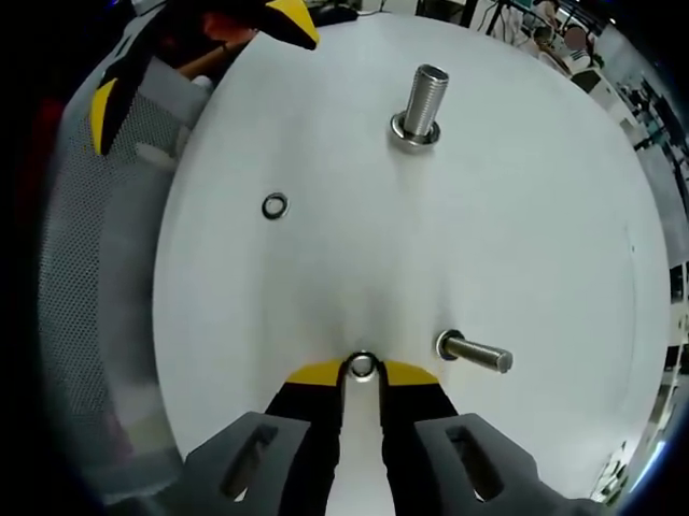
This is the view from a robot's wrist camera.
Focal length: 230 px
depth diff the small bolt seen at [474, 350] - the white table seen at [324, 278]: -4.6cm
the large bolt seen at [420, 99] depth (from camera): 10.4cm
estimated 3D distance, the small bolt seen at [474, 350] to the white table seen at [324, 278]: 9.0cm
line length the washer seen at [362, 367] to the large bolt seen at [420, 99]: 16.1cm
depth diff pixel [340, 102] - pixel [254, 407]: 4.4cm
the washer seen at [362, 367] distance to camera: 12.2cm
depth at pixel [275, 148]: 15.2cm
